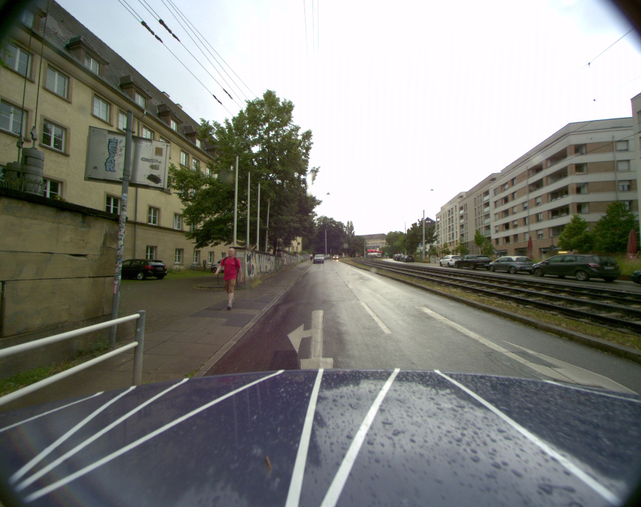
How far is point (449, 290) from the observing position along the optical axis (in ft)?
29.8

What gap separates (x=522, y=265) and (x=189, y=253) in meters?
33.2

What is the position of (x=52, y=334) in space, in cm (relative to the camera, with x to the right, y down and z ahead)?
(-350, 102, 293)

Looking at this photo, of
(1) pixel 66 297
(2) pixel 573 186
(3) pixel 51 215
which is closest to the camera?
(3) pixel 51 215

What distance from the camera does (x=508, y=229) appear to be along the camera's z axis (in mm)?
47918

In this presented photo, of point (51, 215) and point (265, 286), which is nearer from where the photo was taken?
point (51, 215)

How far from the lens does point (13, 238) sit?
256cm

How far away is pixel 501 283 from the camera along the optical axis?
454 inches

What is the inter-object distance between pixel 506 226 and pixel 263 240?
2153 inches

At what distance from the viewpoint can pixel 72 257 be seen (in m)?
3.15

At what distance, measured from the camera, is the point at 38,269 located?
2777mm

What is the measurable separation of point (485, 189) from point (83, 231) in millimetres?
71696

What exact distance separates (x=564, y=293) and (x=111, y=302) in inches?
531

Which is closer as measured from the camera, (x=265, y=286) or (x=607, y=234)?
(x=265, y=286)

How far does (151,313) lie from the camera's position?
251 inches

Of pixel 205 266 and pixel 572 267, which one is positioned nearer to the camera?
pixel 572 267

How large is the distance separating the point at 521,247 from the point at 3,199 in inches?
2357

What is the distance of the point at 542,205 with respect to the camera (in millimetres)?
38425

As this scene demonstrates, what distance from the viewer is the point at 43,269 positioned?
9.25ft

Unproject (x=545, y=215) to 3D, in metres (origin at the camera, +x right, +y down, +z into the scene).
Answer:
(37.66, -6.76, 37.87)

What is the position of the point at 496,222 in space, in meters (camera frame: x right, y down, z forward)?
(40.42, -7.67, 51.96)

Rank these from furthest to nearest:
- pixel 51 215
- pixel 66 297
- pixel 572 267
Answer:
1. pixel 572 267
2. pixel 66 297
3. pixel 51 215

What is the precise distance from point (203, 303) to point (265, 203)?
44.5ft
